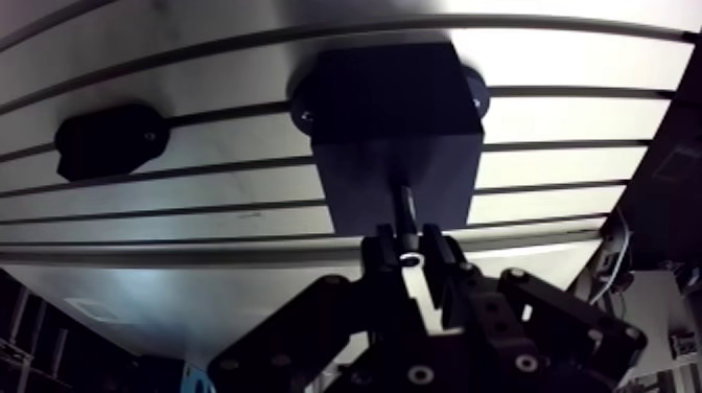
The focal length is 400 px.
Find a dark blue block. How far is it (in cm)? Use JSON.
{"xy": [392, 116], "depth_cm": 17.2}
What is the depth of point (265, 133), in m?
0.261
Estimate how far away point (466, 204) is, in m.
0.197
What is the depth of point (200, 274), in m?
0.406
